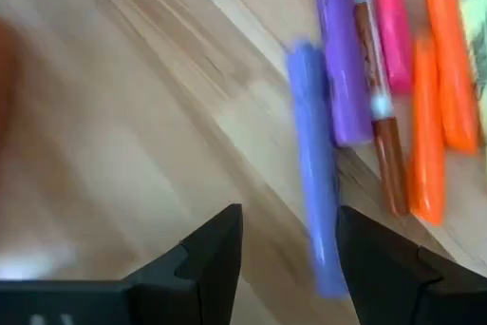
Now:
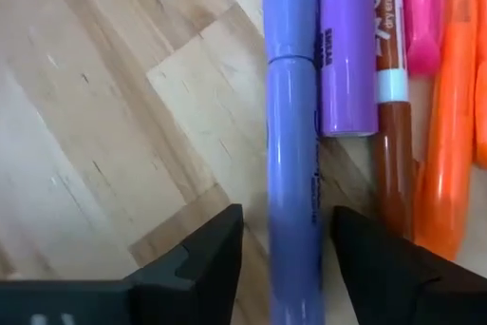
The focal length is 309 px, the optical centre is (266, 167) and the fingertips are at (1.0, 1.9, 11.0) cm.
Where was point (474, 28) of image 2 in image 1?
[433, 63]
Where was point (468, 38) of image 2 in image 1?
[430, 69]
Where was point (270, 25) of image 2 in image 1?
[294, 79]
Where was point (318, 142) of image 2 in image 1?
[336, 151]
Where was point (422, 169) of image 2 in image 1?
[412, 162]
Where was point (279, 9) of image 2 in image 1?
[299, 69]
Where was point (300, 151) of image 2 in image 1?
[321, 160]
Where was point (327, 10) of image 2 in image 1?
[330, 64]
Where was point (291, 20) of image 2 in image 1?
[307, 76]
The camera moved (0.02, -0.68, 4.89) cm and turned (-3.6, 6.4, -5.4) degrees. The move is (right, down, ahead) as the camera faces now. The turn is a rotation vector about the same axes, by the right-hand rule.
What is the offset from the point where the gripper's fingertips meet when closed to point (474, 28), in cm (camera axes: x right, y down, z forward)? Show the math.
In image 1: (433, 63)
Lens distortion: small
With the camera's turn undone = (433, 63) rotated by (3.6, -6.4, 5.4) degrees = (403, 61)
Parallax in x = 403 - 474 = -71 px
Pixels from centre = 403 - 266 = 137 px
Depth = (focal length × move right - pixels from centre × move ahead) / parallax = (309 × 0.02 - 137 × 4.89) / (-71) = (6.18 - 669.93) / (-71) = -663.75 / (-71) = 9.3 cm
Right of the camera = (x - centre x) × depth / focal length = (474 - 266) × 9.3 / 309 = 6.3 cm
Down from the camera = (y - centre y) × depth / focal length = (28 - 167) × 9.3 / 309 = -4.2 cm
From the fingertips = (right, down, depth) - fingertips = (6.3, -4.2, 9.3) - (1.0, 1.9, 11.0) = (5.3, -6.1, -1.7) cm
Is that point where the fingertips would close? no
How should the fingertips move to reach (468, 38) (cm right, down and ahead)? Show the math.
In image 1: (430, 69)
Lens distortion: small
With the camera's turn undone = (430, 69) rotated by (3.6, -6.4, 5.4) degrees = (400, 67)
Parallax in x = 400 - 468 = -68 px
Pixels from centre = 400 - 266 = 134 px
Depth = (focal length × move right - pixels from centre × move ahead) / parallax = (309 × 0.02 - 134 × 4.89) / (-68) = (6.18 - 655.26) / (-68) = -649.08 / (-68) = 9.5 cm
Right of the camera = (x - centre x) × depth / focal length = (468 - 266) × 9.5 / 309 = 6.2 cm
Down from the camera = (y - centre y) × depth / focal length = (38 - 167) × 9.5 / 309 = -4.0 cm
From the fingertips = (right, down, depth) - fingertips = (6.2, -4.0, 9.5) - (1.0, 1.9, 11.0) = (5.2, -5.9, -1.5) cm
Is that point where the fingertips would close? no
